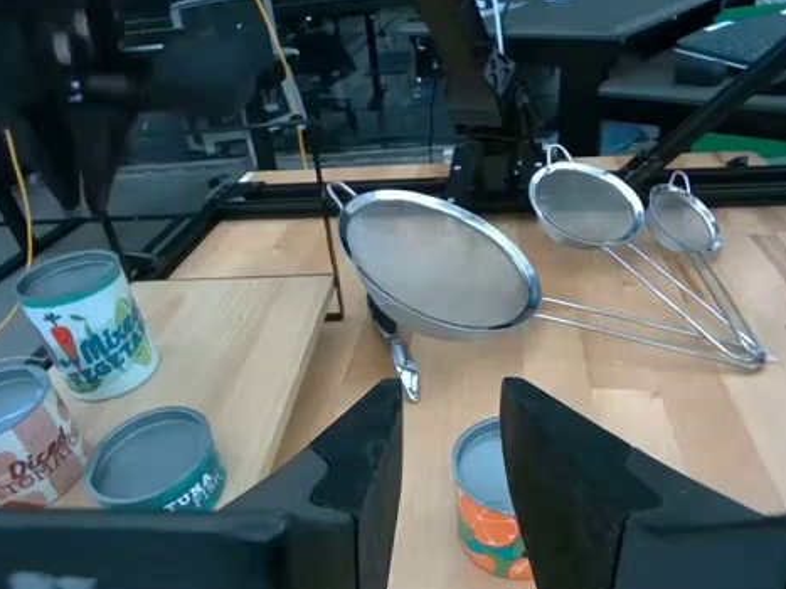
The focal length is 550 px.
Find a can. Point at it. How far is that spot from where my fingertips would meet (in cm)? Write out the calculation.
Where the fingertips would meet: pixel (449, 398), depth ≈ 11.0 cm
Can: pixel (74, 291), depth ≈ 33.6 cm
Forward = object depth − fingertip depth = 33.6 − 11.0 = 22.6 cm
Right of the fingertips ≈ -21.1 cm
Down from the fingertips ≈ -2.6 cm
Total distance = √(forward² + right² + down²) = √(22.6² + (-21.1)² + (-2.6)²) = 31.0 cm
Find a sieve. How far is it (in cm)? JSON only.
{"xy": [448, 275], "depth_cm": 48.3}
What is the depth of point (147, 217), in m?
2.762
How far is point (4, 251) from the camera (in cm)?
266.0
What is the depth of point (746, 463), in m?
0.333
